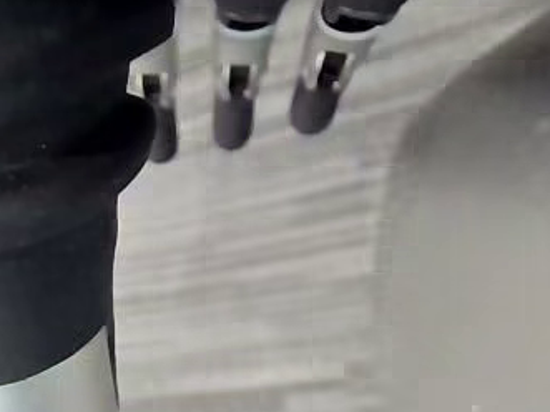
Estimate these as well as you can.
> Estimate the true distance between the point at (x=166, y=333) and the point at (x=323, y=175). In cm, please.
28.8 cm.
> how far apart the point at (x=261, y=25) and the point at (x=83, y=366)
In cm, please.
8.8 cm.
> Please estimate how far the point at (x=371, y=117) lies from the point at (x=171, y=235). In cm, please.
29.0 cm.
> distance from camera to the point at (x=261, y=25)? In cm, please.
11.9 cm.
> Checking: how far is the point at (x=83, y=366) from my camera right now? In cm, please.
6.3 cm.
